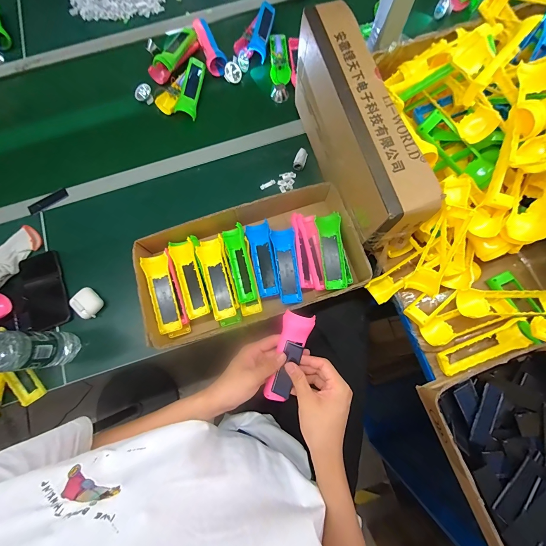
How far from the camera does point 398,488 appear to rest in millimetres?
1073

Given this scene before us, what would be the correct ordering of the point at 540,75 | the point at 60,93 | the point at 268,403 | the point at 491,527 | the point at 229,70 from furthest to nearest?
the point at 60,93, the point at 229,70, the point at 268,403, the point at 540,75, the point at 491,527

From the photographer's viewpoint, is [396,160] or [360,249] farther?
[360,249]

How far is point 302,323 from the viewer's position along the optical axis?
0.419 m

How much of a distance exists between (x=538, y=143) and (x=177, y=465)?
2.150 feet

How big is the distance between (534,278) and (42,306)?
1.022m

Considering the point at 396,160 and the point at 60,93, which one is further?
the point at 60,93

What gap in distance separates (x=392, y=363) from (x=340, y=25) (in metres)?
1.024

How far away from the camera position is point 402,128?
15.85 inches

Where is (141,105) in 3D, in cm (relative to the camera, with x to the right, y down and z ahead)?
(-35.8, -45.3, 71.5)

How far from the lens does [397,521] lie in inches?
40.22

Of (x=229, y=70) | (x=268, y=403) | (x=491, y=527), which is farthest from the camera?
(x=229, y=70)

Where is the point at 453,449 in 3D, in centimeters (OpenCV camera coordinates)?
(26.4, 25.9, 38.6)

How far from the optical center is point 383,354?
1.051 m

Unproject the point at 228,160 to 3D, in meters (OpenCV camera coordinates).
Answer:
(-0.111, -0.278, 0.653)

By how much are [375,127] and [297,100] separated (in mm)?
316

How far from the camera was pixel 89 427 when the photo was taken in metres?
0.384

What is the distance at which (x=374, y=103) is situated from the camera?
16.30 inches

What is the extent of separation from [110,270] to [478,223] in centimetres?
73.8

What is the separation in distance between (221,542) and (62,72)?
117.3 centimetres

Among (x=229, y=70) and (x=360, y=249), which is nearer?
(x=360, y=249)

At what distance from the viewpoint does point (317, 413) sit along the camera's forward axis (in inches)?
14.47

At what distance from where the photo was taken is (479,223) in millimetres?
432
